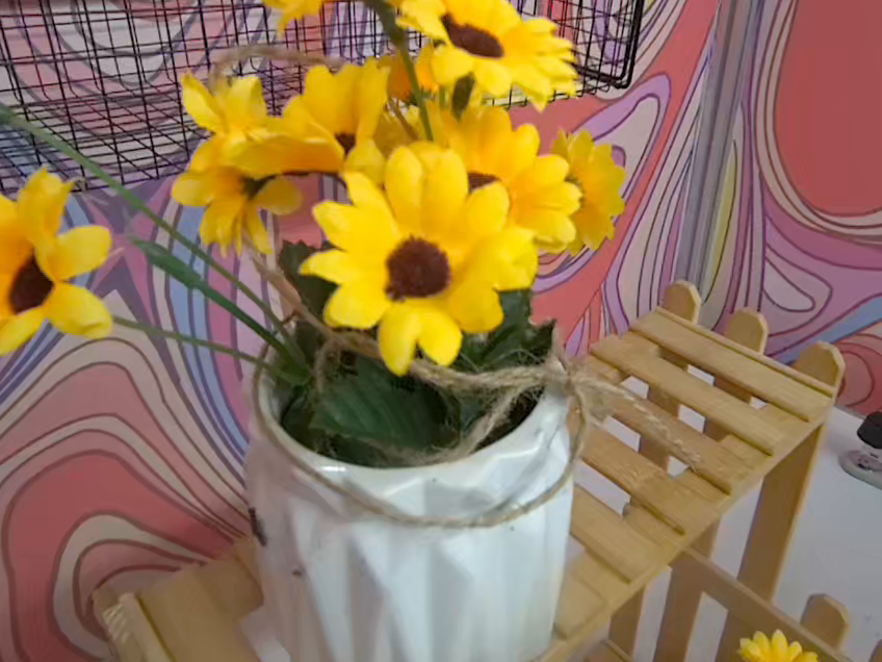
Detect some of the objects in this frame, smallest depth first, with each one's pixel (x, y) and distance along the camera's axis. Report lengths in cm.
1. yellow artificial sunflower: [423, 259]; 12.3 cm
2. yellow artificial sunflower: [543, 202]; 14.8 cm

